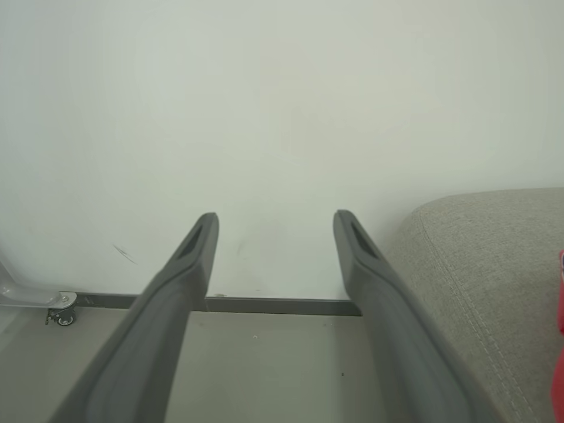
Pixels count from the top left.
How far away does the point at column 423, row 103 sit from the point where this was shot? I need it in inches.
roughly 15.5 in
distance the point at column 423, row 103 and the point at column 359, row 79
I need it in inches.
roughly 3.6 in
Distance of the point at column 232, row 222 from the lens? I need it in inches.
roughly 20.9 in
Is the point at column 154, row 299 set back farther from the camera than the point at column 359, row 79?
nope
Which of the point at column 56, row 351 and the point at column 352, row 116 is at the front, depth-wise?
the point at column 352, row 116
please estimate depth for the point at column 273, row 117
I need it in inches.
roughly 16.5 in
